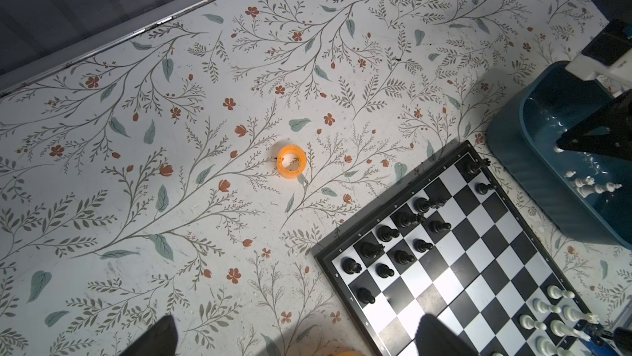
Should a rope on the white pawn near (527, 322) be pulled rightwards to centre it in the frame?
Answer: No.
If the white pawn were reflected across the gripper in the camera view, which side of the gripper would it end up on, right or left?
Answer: Left.
